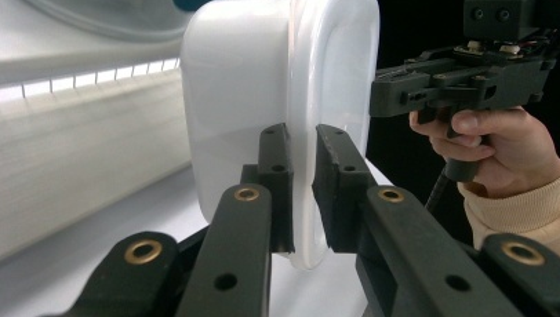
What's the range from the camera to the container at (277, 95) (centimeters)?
13.6 centimeters
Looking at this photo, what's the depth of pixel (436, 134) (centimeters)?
25.5 centimeters
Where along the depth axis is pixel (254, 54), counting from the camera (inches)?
5.3 inches
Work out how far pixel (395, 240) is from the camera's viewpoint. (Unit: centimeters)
6.1 centimeters
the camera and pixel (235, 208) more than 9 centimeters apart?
no
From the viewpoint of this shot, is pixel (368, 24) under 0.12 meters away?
no
